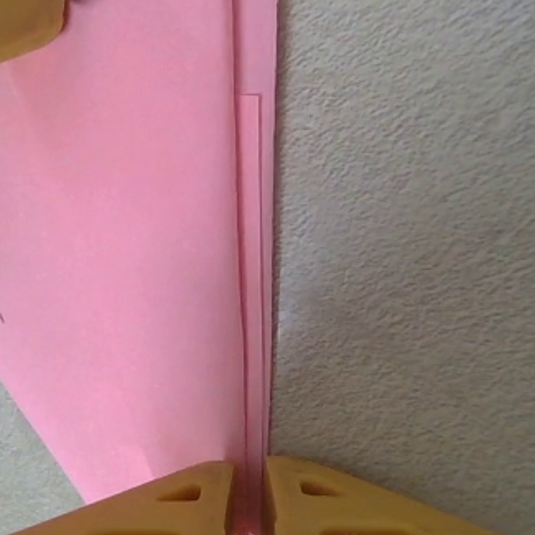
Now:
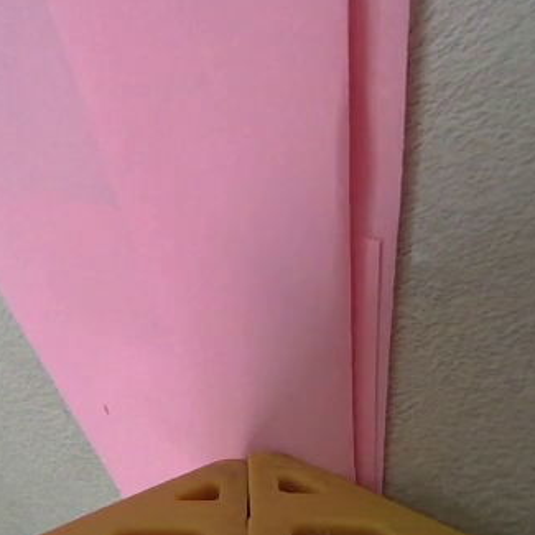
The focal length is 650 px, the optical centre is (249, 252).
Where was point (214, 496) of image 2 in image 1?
on the gripper
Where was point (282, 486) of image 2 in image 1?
on the gripper
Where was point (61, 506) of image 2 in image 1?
out of view
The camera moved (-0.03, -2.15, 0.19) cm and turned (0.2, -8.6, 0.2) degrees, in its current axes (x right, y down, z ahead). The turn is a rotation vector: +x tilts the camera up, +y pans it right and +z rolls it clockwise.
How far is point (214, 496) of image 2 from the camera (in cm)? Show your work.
In image 1: it moves with the camera, so can't triangulate
Depth by eye ≈ 8.1 cm
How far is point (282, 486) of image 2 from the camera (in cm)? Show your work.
In image 1: it moves with the camera, so can't triangulate
Depth by eye ≈ 8.2 cm
